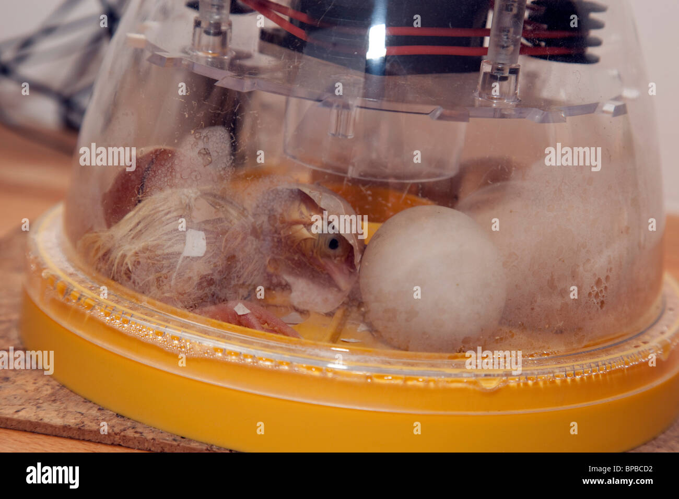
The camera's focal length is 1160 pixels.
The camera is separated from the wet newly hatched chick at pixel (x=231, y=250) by 13 inches.
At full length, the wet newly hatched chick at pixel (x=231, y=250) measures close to 3 inches.
